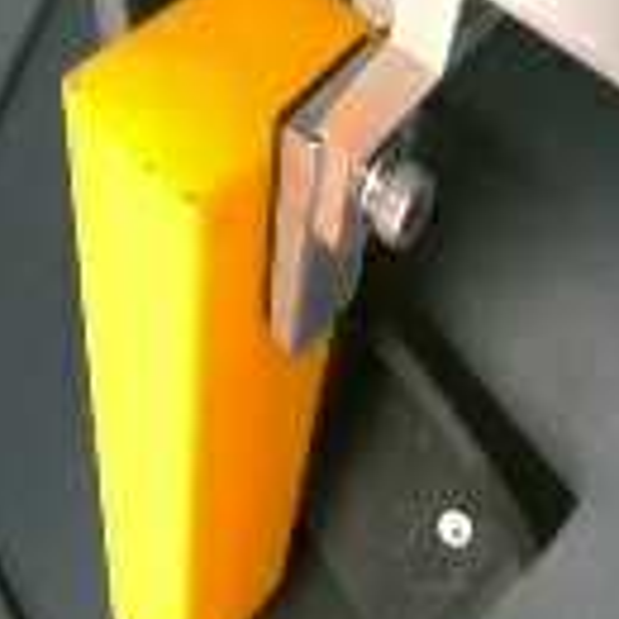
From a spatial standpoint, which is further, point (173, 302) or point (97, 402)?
point (97, 402)

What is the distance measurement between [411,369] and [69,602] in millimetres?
217

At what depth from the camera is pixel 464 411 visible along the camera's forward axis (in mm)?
238

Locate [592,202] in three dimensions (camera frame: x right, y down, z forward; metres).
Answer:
(0.092, -0.026, 0.261)

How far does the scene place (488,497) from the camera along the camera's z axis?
0.208 m

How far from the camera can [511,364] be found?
0.270 metres

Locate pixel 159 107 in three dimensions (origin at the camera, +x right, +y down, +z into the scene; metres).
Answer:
(-0.024, -0.024, 0.118)

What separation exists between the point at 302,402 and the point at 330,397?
0.363 feet

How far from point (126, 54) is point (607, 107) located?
0.186m

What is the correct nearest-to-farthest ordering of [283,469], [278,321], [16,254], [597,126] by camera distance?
[278,321] → [283,469] → [597,126] → [16,254]

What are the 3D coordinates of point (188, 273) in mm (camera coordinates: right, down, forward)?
(-19, -4, 116)

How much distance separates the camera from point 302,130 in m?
0.111

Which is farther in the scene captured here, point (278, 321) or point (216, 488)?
point (216, 488)

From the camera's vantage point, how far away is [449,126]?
28.1cm

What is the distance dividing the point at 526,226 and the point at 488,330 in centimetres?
3.0

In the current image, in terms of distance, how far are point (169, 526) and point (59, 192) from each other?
229 mm

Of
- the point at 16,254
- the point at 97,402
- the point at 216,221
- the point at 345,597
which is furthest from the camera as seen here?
the point at 16,254

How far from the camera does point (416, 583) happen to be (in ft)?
0.898

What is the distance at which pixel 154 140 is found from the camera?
0.114 meters

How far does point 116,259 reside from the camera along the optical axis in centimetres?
12.9

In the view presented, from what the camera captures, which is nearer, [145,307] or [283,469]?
[145,307]

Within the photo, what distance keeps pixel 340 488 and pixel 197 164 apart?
0.623 ft

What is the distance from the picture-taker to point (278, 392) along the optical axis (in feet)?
0.538
